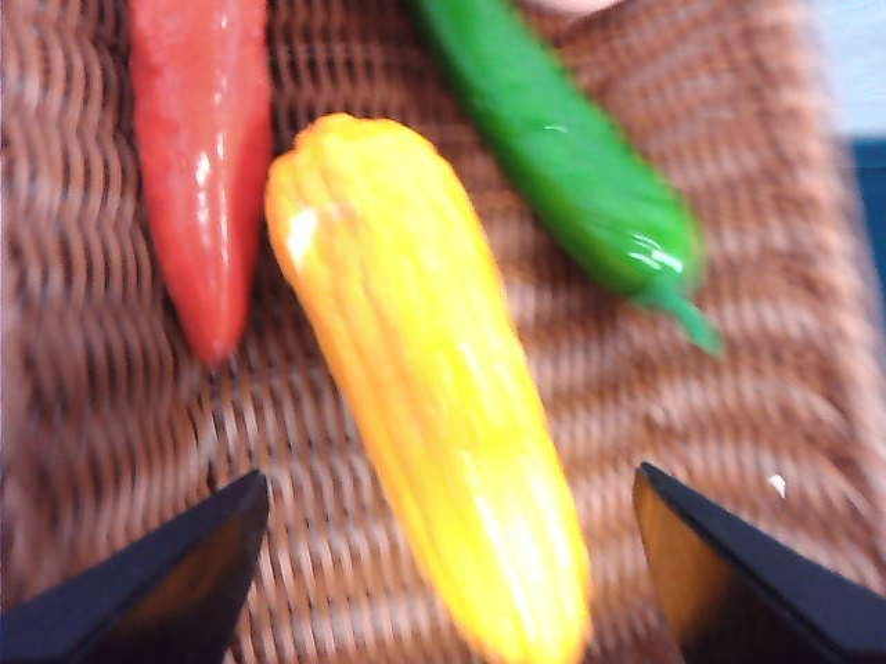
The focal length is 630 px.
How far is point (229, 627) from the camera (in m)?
0.106
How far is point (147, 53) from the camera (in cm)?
14.6
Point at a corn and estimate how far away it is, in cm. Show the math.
Location: (431, 417)
Edges: (358, 432), (526, 355)
Size in pixels = sqrt((526 - 358)**2 + (432 - 355)**2) = 185 px
True size ~ 4.4 cm
Distance from the camera = focal length * true size / size in pixels = 630 * 4.4 / 185 = 15.0 cm
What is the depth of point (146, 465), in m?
0.147
